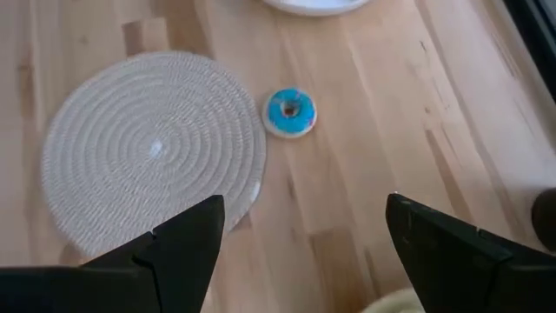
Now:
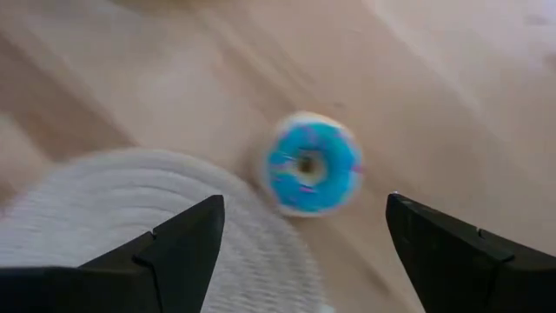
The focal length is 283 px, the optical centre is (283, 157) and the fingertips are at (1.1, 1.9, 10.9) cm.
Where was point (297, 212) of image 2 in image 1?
[272, 127]
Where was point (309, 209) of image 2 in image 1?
[279, 127]
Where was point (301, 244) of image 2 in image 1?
[264, 145]
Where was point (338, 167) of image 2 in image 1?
[302, 114]
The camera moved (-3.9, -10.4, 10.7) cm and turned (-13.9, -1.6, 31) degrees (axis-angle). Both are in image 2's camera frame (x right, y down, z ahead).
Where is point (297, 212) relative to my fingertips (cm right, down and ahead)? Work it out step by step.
In image 1: (272, 127)
Lens distortion: small
With the camera's turn undone = (272, 127) rotated by (13.9, 1.6, -31) degrees = (246, 66)
Disparity in y = 66 - 212 = -146 px
Pixels from centre = 66 - 157 = -91 px
Depth = (focal length × move down - pixels from centre × move ahead) / disparity = (283 × (-10.4) - (-91) × 10.7) / (-146) = (-2943.2 - (-973.7)) / (-146) = -1969.5 / (-146) = 13.5 cm
Right of the camera = (x - centre x) × depth / focal length = (297 - 283) × 13.5 / 283 = 0.7 cm
Down from the camera = (y - centre y) × depth / focal length = (212 - 157) × 13.5 / 283 = 2.6 cm
Offset = (right, down, depth) - fingertips = (0.7, 2.6, 13.5) - (1.1, 1.9, 10.9) = (-0.4, 0.7, 2.6) cm
Between the fingers? no
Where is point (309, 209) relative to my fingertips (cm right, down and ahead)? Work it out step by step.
In image 1: (279, 127)
Lens distortion: small
With the camera's turn undone = (279, 127) rotated by (13.9, 1.6, -31) degrees = (252, 63)
Disparity in y = 63 - 209 = -146 px
Pixels from centre = 63 - 157 = -94 px
Depth = (focal length × move down - pixels from centre × move ahead) / disparity = (283 × (-10.4) - (-94) × 10.7) / (-146) = (-2943.2 - (-1005.8)) / (-146) = -1937.4 / (-146) = 13.3 cm
Right of the camera = (x - centre x) × depth / focal length = (309 - 283) × 13.3 / 283 = 1.2 cm
Down from the camera = (y - centre y) × depth / focal length = (209 - 157) × 13.3 / 283 = 2.4 cm
Offset = (right, down, depth) - fingertips = (1.2, 2.4, 13.3) - (1.1, 1.9, 10.9) = (0.1, 0.5, 2.4) cm
Between the fingers? no
